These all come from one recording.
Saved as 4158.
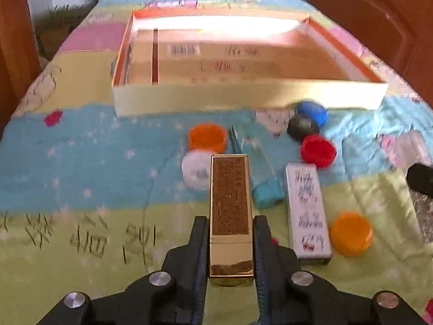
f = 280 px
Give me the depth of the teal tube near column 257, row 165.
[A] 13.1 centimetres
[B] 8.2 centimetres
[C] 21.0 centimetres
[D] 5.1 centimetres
[C] 21.0 centimetres
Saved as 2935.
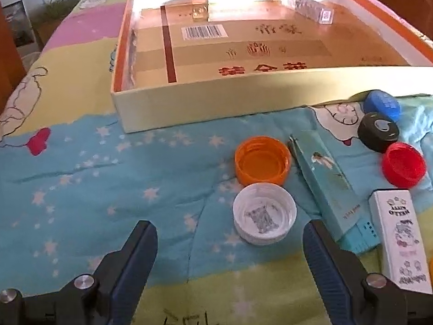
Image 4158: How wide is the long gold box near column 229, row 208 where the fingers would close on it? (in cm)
1.8 centimetres
